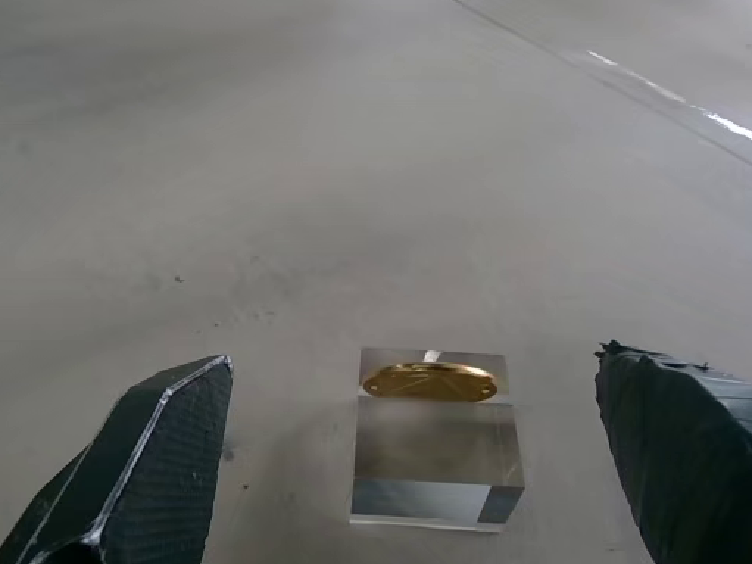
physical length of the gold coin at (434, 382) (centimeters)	2.6
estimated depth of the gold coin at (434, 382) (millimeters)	118
